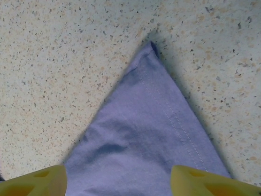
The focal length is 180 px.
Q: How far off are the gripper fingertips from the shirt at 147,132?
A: 9.3 centimetres
